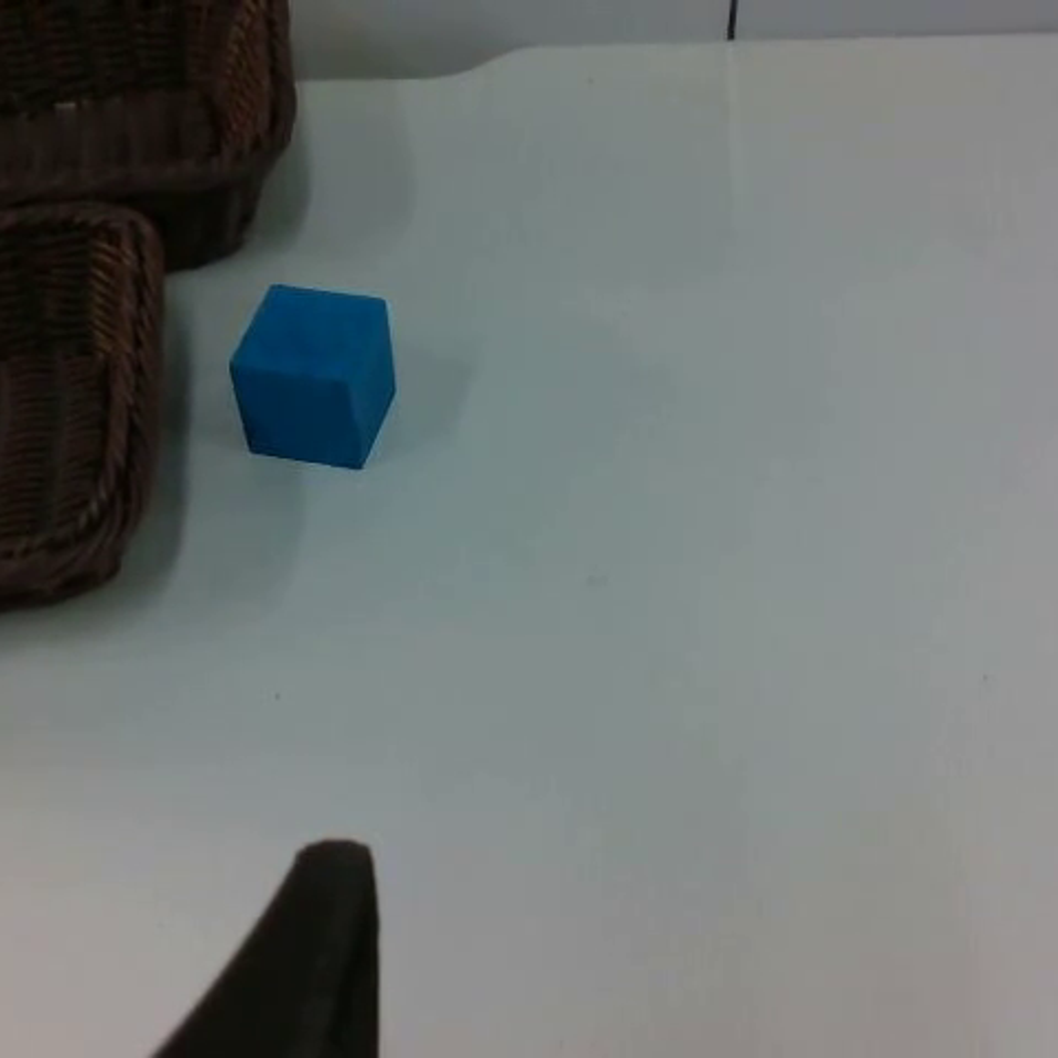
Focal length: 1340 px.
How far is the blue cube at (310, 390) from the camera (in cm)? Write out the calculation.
Physical size ≈ 6.8 cm
Edge pixels: (302, 462), (323, 292)
Size in pixels = √((323 - 302)² + (462 - 292)²) = 171 px
Depth = focal length · physical size / size in pixels = 1340 · 6.8 / 171 = 53.3 cm
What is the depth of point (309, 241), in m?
0.636
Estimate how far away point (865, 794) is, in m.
0.430
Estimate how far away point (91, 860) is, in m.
0.434
